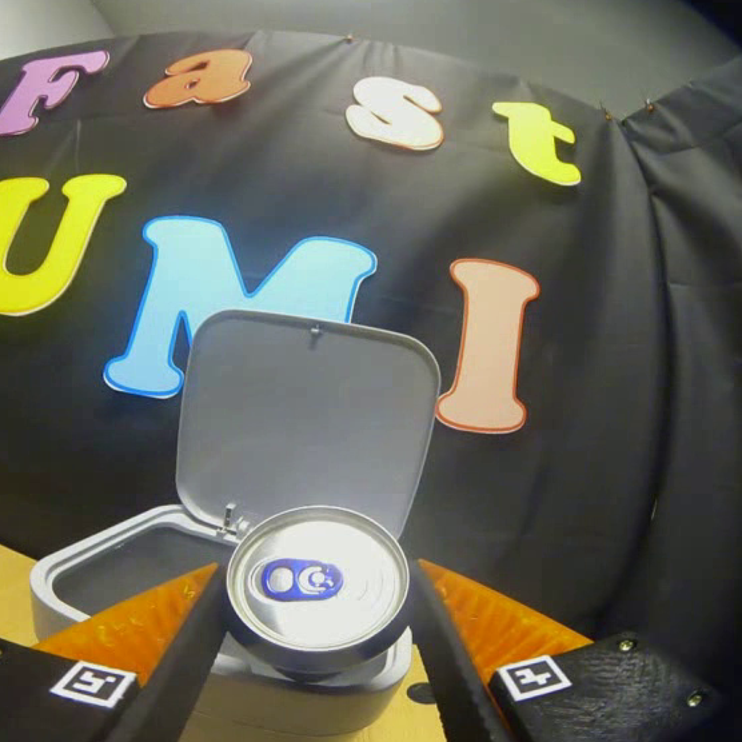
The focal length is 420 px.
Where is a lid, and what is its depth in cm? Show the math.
Location: (307, 398)
Edge pixels: (182, 410), (428, 442)
Apparent size = sqrt((428 - 182)**2 + (442 - 410)**2) = 248 px
True size ~ 19.5 cm
Depth = focal length * true size / apparent size = 420 * 19.5 / 248 = 33.0 cm
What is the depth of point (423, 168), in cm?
63.1
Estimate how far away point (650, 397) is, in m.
0.577
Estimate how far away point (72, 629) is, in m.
0.087
